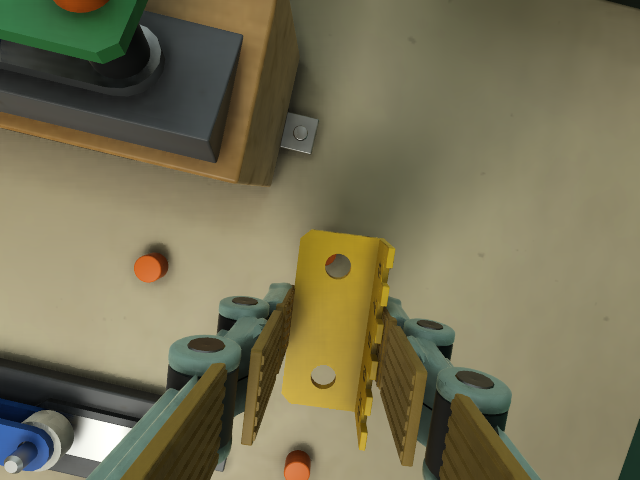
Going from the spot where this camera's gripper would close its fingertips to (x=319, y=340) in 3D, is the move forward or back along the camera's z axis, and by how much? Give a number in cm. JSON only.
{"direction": "forward", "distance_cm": 2.1}

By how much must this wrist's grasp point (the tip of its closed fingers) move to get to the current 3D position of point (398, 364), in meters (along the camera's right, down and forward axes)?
(0.022, -0.001, -0.048)

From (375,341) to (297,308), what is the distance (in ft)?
0.163

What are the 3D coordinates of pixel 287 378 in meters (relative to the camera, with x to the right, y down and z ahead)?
(-0.017, 0.074, 0.219)

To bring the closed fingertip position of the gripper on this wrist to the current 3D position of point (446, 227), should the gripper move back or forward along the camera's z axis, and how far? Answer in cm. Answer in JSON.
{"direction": "forward", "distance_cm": 9.0}

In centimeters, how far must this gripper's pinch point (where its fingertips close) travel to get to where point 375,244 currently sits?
5.0

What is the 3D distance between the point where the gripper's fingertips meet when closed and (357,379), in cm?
3.9

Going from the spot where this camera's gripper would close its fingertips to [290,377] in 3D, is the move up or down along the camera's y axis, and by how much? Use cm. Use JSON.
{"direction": "down", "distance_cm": 2.8}

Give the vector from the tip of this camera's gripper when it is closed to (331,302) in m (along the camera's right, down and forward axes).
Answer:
(0.000, -0.013, 0.018)

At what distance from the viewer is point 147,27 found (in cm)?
16.4

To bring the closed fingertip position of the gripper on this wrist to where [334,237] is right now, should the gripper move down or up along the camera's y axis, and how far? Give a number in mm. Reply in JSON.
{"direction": "up", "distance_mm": 46}

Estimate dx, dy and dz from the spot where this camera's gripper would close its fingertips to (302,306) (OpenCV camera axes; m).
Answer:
(-0.015, -0.010, 0.019)

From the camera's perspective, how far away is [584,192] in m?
0.281

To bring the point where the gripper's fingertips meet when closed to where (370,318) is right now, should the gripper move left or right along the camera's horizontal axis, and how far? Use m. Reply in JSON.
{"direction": "right", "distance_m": 0.019}

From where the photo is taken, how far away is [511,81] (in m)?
0.273

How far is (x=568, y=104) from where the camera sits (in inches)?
10.81

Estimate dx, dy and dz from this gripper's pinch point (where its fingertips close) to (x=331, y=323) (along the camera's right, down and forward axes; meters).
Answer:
(0.000, -0.001, 0.020)

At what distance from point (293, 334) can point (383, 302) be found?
6.0 cm

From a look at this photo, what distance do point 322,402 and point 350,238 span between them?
0.089 meters

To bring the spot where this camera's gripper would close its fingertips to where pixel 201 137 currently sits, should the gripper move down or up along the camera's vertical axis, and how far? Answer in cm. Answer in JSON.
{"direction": "up", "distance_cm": 8.3}
